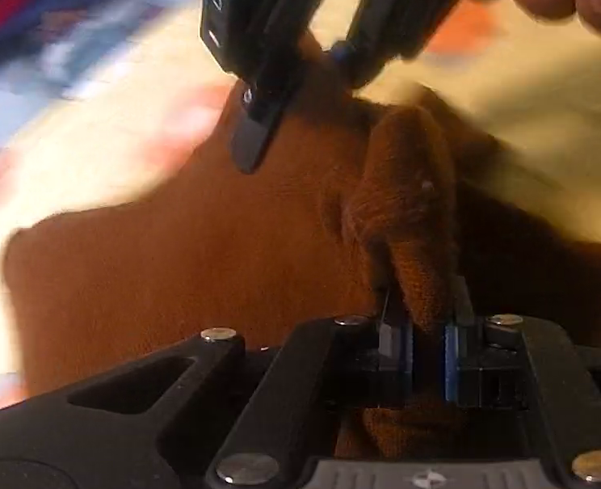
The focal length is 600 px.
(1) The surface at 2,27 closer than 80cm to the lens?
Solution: No
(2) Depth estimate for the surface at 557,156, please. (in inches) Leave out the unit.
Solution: 8.8
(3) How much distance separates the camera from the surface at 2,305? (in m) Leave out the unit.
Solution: 0.393
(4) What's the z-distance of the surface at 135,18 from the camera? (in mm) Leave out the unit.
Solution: 2026
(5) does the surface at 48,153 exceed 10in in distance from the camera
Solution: Yes
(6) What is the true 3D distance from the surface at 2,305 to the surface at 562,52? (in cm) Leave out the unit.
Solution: 39.0
